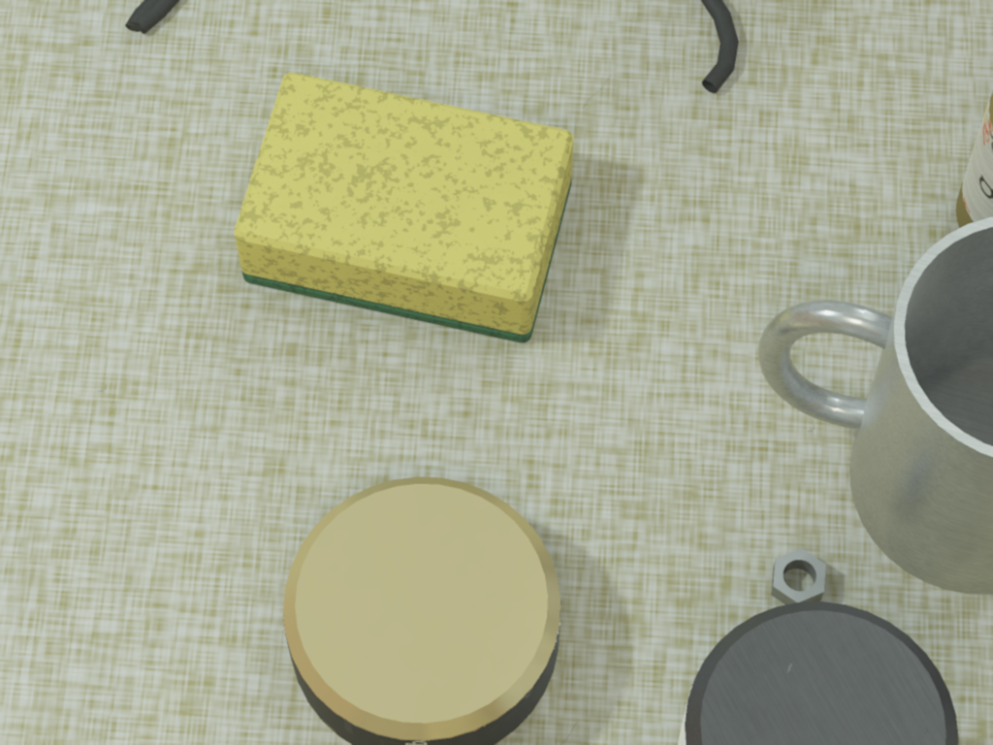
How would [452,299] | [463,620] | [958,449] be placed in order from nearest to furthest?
[958,449]
[463,620]
[452,299]

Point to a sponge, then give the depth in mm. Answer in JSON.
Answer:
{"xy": [405, 207], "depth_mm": 860}

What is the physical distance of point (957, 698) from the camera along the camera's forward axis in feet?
2.715

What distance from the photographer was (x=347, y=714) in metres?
0.793

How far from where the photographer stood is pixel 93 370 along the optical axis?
0.875m

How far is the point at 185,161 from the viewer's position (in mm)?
907

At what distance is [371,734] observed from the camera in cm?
79.5

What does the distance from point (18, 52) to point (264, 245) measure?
5.29 inches

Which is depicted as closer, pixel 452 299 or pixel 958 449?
pixel 958 449

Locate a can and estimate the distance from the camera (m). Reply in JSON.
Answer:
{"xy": [423, 616], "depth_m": 0.802}

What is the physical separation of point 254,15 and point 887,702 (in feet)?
1.185

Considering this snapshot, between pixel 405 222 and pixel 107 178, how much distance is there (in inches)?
4.53

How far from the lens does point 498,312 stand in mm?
860

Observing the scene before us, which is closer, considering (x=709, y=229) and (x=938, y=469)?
(x=938, y=469)

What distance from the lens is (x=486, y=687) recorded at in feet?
2.602

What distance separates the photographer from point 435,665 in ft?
2.611

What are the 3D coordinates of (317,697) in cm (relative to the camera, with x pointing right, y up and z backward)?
(-5.4, -9.8, -79.7)

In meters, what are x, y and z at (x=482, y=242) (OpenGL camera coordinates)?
(-0.005, 0.042, -0.855)

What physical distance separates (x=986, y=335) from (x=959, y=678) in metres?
0.110
